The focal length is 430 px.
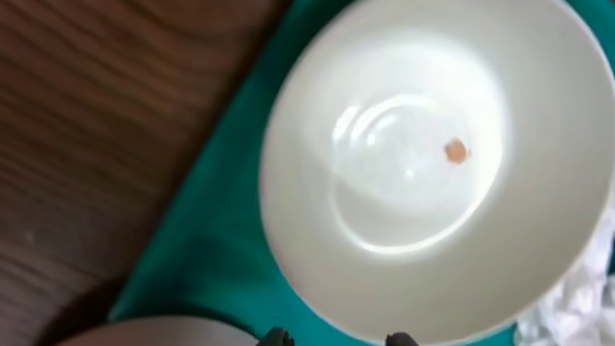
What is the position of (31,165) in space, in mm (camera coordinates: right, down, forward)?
(-96, -2, 157)

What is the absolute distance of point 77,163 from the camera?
0.159 meters

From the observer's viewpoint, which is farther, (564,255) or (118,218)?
(118,218)

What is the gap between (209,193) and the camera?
0.162 m

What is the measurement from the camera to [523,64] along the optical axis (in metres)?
0.151

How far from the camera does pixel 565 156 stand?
150 millimetres

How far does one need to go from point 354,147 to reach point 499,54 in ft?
0.206

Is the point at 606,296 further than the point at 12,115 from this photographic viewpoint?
Yes

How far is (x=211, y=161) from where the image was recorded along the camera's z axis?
157 millimetres

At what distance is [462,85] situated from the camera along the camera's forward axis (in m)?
0.160

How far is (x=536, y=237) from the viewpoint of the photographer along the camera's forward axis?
15.5 cm

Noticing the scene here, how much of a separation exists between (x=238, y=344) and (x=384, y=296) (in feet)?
0.193

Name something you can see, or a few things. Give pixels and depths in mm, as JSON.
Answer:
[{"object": "white bowl", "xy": [438, 157], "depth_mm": 166}]

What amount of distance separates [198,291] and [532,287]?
0.421 ft

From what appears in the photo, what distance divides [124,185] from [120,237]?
0.067 ft

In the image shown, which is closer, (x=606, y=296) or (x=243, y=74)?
(x=243, y=74)

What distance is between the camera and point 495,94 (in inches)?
6.34

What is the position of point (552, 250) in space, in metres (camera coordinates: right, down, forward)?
(0.090, 0.028, 0.149)
